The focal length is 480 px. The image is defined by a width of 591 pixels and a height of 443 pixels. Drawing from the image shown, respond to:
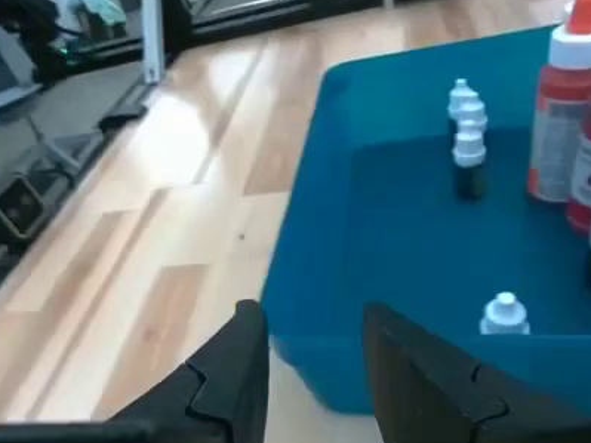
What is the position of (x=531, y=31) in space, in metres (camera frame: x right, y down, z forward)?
(0.156, -0.126, 0.331)

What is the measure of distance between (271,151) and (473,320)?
24.0 cm

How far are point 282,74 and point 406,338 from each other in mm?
515

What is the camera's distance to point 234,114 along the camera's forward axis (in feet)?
1.67

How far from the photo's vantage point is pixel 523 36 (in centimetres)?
33.2

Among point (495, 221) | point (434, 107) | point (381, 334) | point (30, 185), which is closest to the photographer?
point (381, 334)

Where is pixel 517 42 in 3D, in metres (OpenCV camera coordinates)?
(0.149, -0.121, 0.334)

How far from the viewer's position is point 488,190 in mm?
322

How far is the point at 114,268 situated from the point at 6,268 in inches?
4.28

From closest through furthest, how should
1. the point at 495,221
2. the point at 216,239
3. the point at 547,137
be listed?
the point at 547,137 → the point at 495,221 → the point at 216,239

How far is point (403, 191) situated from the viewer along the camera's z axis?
34.2 centimetres

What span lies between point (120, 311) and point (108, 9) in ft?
13.12

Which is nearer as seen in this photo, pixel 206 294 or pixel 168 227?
pixel 206 294

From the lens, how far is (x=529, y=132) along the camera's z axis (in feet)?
1.18

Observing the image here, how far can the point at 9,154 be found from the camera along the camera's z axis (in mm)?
2871

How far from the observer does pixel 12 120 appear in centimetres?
213.2

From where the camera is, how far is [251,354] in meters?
0.08

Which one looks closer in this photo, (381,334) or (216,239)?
(381,334)

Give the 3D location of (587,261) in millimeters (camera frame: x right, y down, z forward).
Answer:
(145, 20, 245)

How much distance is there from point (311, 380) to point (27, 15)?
0.78 m

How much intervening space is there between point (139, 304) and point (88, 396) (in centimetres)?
6.8

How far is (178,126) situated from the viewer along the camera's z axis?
1.708ft

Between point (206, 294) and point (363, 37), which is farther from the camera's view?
point (363, 37)
